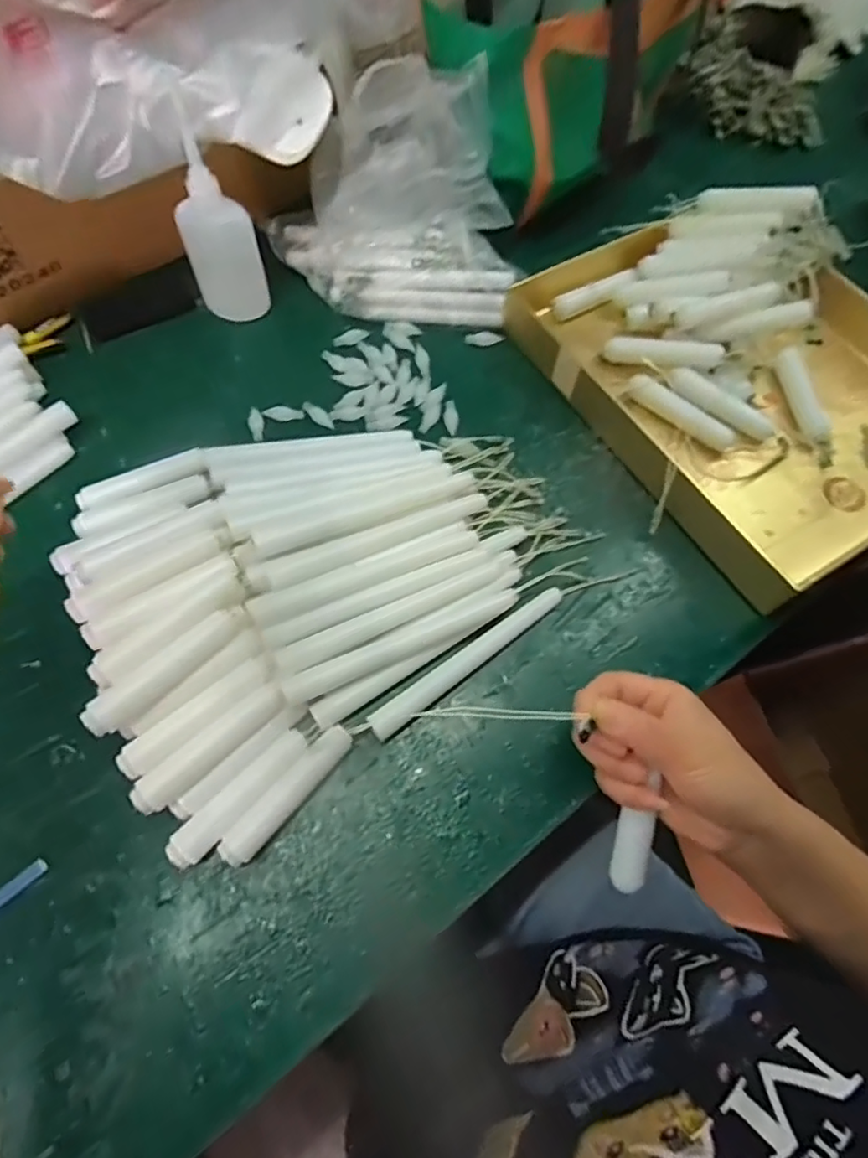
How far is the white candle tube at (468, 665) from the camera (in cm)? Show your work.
Opposite edges: (373, 732), (558, 589)
Actual size ≈ 14.8 cm
Apparent size = sqrt((558 - 373)^2 + (732 - 589)^2) = 234 px
Focal length ≈ 590 px
Distance = focal length * actual size / apparent size = 590 * 14.8 / 234 = 37.3 cm
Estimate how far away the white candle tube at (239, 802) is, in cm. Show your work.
Opposite edges: (170, 862), (304, 736)
Actual size ≈ 10.3 cm
Apparent size = sqrt((304 - 170)^2 + (862 - 736)^2) = 184 px
Distance = focal length * actual size / apparent size = 590 * 10.3 / 184 = 33.0 cm
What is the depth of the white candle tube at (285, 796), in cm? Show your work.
Opposite edges: (348, 732), (224, 861)
Actual size ≈ 10.1 cm
Apparent size = sqrt((348 - 224)^2 + (861 - 732)^2) = 179 px
Distance = focal length * actual size / apparent size = 590 * 10.1 / 179 = 33.3 cm
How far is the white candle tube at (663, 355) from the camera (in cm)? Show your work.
Opposite edges: (602, 348), (724, 359)
Actual size ≈ 9.7 cm
Apparent size = sqrt((724 - 602)^2 + (359 - 348)^2) = 122 px
Distance = focal length * actual size / apparent size = 590 * 9.7 / 122 = 46.9 cm
